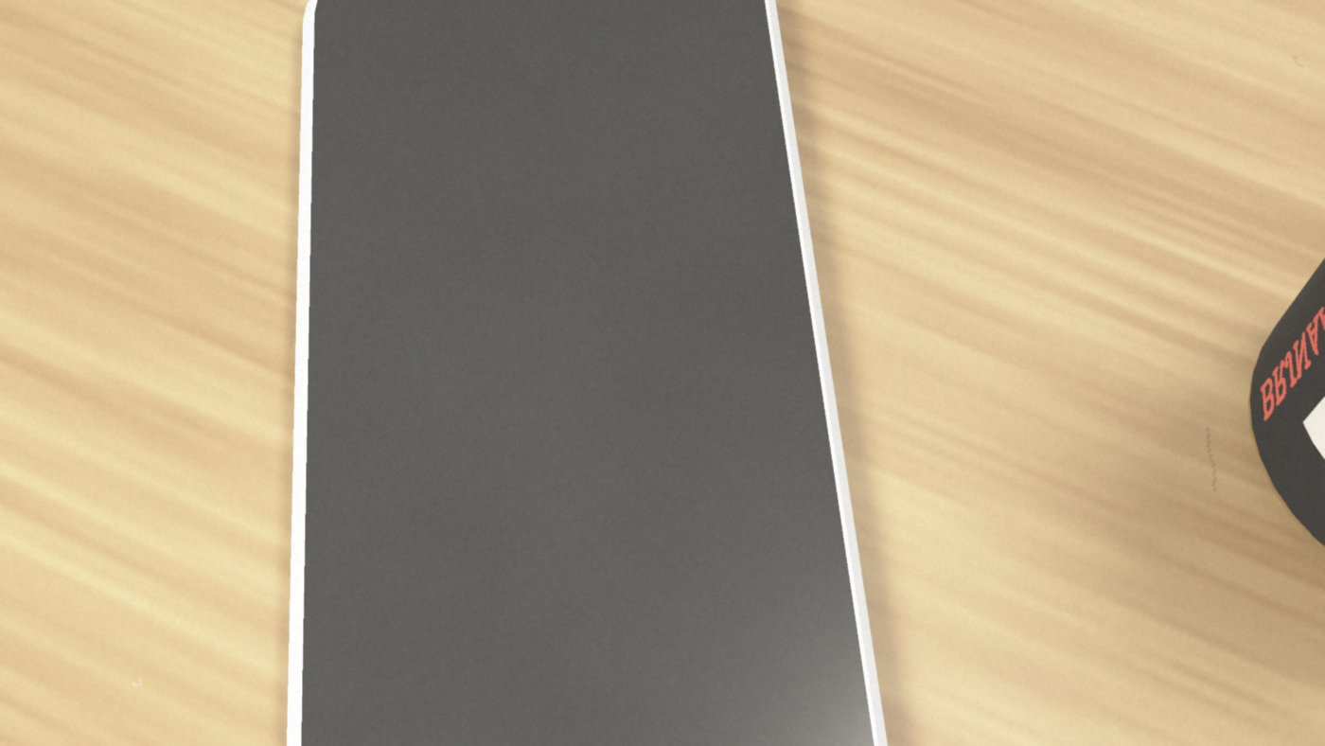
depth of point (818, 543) 22.3 cm from the camera.
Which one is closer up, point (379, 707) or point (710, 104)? The nearer one is point (379, 707).
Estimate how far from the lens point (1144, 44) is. Estimated at 27.6 cm.
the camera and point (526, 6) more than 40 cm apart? No
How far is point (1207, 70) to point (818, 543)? 11.3 cm
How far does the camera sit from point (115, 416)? 23.7 cm.
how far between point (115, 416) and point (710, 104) Around 10.1 cm, point to point.
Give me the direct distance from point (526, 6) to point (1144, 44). About 10.3 cm.
